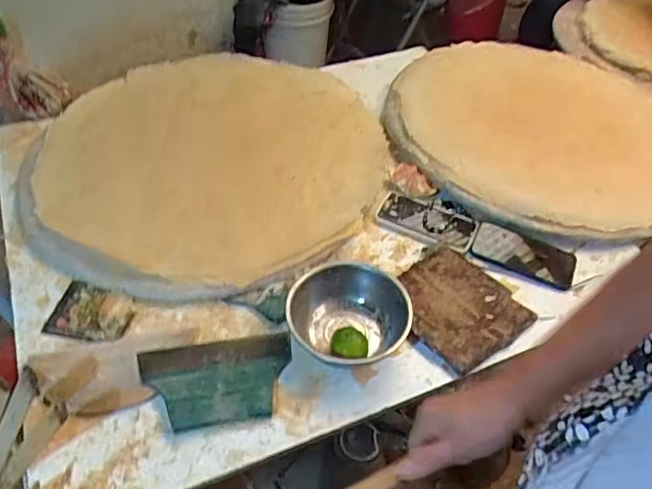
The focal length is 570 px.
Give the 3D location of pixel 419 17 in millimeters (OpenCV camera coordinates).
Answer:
(369, -898, 2248)

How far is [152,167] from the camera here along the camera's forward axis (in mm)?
1014

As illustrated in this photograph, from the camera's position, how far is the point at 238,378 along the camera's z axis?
0.74 metres

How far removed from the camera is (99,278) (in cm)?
84.9

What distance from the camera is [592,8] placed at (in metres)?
1.90

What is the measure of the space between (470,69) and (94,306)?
871 mm

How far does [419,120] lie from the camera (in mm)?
1066

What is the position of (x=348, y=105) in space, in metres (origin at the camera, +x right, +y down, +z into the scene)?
(0.046, -0.277, 1.136)

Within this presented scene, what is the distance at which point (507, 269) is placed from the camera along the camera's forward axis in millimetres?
897

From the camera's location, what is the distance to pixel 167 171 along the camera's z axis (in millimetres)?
994

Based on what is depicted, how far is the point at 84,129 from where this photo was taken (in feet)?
3.54

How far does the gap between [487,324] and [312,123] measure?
20.20 inches

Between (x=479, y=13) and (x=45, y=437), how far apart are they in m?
2.27

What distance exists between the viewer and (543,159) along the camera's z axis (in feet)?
3.44

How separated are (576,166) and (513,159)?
0.13 meters

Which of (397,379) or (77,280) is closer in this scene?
(397,379)

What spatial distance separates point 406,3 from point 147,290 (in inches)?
75.75

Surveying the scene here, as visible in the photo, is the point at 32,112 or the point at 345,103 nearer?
the point at 345,103

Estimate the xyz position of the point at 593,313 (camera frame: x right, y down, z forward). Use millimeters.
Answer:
(235, 61, 498)

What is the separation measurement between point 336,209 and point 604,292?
55.9cm

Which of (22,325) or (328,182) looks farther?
(328,182)

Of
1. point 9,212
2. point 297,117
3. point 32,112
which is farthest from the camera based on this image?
point 32,112

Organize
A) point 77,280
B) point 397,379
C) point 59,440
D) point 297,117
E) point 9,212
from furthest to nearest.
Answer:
point 297,117, point 9,212, point 77,280, point 397,379, point 59,440
